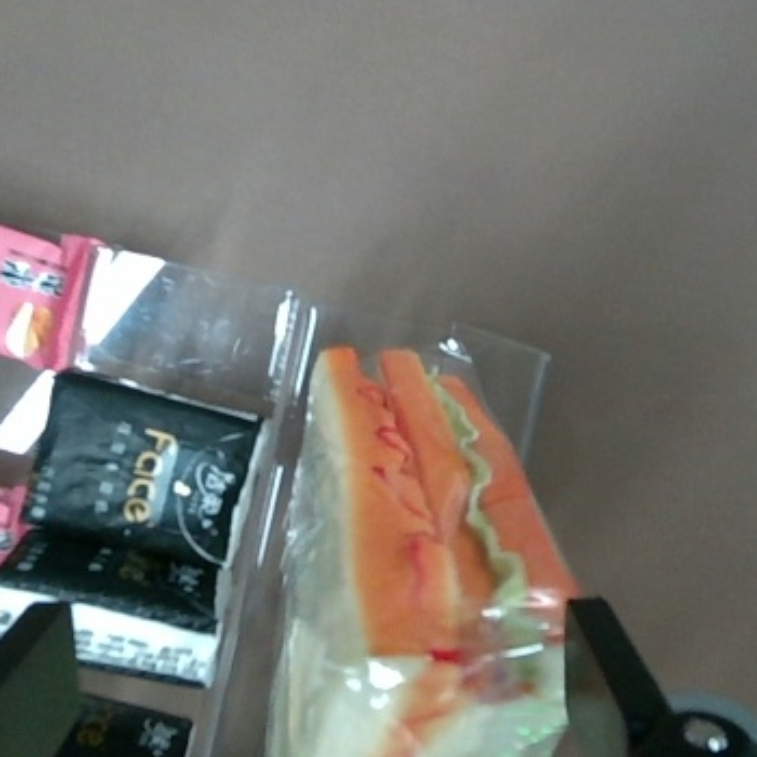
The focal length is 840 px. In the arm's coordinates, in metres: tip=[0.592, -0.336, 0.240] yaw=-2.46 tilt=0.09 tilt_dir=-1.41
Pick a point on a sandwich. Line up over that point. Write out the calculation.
Sandwich: pixel (420, 708)
Where the gripper would land: (328, 584)
Offset right in the picture ≈ 0.017 m
Offset up in the picture ≈ -0.019 m
Picture right, in the arm's axes = (cos(yaw), sin(yaw)) = (cos(-2.46), sin(-2.46)) = (-0.777, -0.630)
Picture up, in the arm's axes = (-sin(yaw), cos(yaw)) = (0.630, -0.777)
Move = offset right × picture right + offset up × picture up = 0.017 × (-0.777, -0.630) + (-0.019) × (0.630, -0.777) = (-0.025, 0.004) m
Target = tip + move = (0.592, -0.336) + (-0.025, 0.004) = (0.567, -0.332) m
Length of the move = √((-0.025)² + 0.004²) = 0.025 m
Already lined up (within 0.02 m)? 0.025 ≥ 0.02, so no
